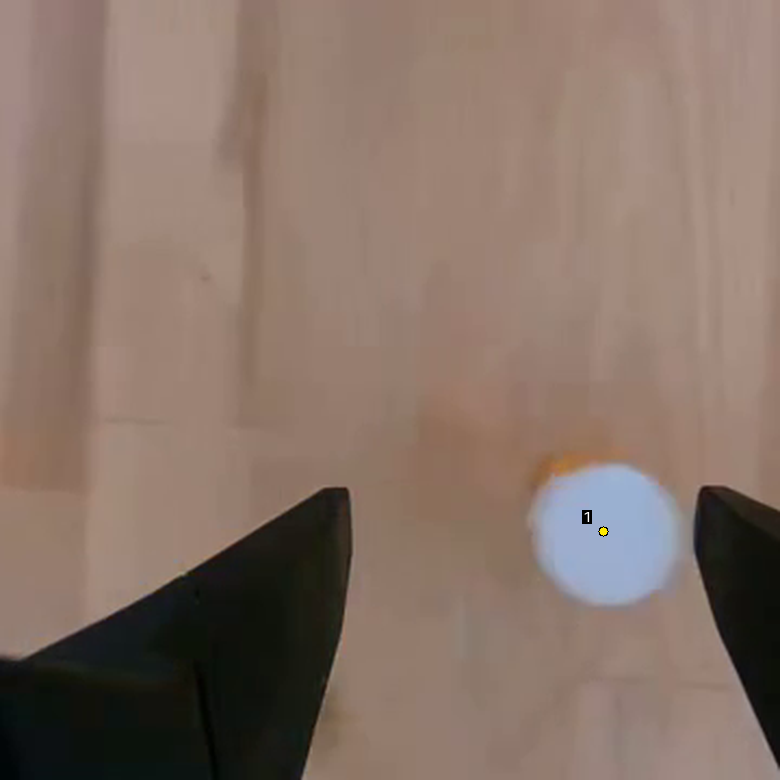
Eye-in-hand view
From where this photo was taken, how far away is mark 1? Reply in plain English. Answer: I'd say 13cm.
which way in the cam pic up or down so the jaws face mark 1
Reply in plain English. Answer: Should be down.
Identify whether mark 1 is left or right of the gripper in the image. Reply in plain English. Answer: Right for mark 1.
